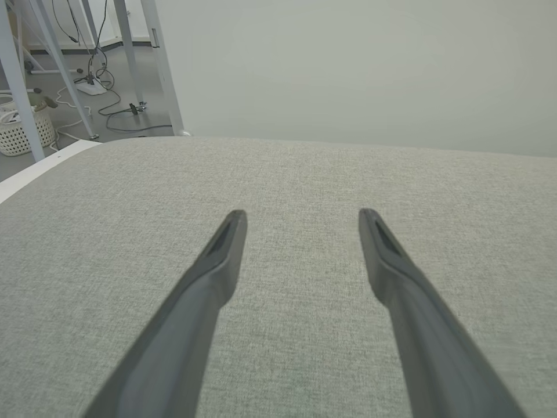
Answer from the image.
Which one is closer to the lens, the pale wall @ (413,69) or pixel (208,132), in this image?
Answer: pale wall @ (413,69)
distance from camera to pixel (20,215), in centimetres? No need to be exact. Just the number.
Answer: 27
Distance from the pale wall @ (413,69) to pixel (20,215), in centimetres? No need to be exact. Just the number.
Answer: 59
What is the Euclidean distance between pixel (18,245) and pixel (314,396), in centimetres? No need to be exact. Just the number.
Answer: 26
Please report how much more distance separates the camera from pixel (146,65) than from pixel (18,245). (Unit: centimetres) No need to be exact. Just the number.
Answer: 183
